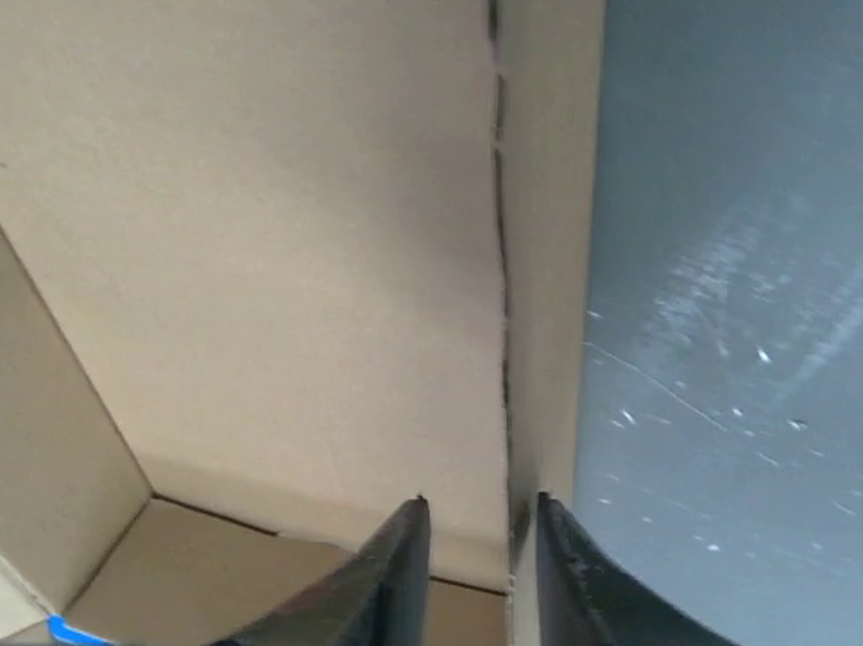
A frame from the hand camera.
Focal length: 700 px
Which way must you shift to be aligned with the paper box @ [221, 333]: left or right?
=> Left.
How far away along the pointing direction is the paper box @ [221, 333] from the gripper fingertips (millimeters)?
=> About 76 mm.
